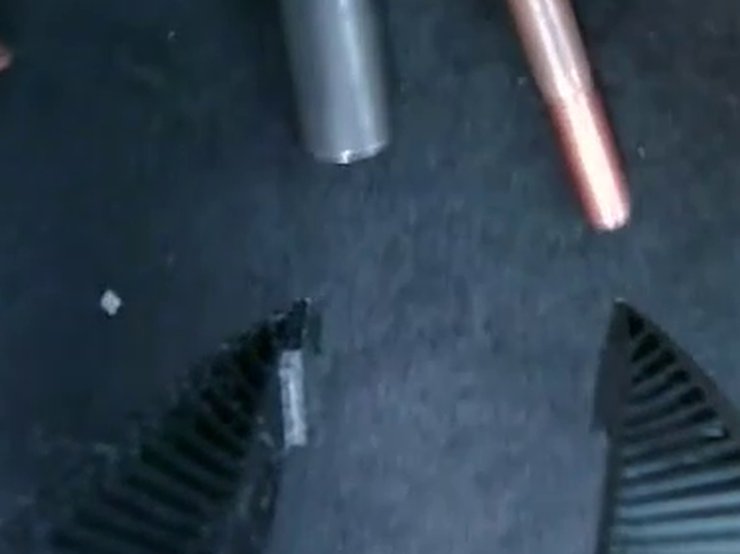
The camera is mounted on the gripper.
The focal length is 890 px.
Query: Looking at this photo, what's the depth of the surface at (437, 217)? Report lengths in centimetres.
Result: 17.7 centimeters
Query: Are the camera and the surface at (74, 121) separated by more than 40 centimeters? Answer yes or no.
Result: No
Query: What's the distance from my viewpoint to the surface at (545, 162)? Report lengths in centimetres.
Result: 17.2 centimeters
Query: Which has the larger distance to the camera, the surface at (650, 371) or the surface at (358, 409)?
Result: The surface at (358, 409)
